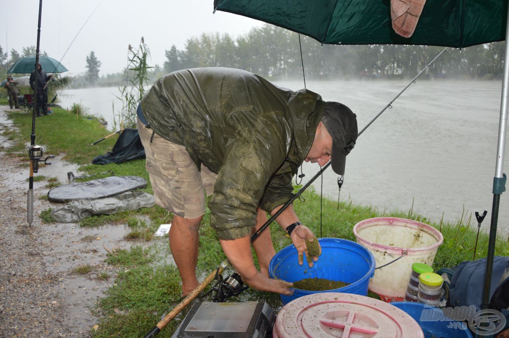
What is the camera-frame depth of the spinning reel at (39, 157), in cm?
360.0
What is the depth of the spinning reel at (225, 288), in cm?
200.8
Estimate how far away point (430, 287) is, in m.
1.96
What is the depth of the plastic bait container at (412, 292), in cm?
225.4
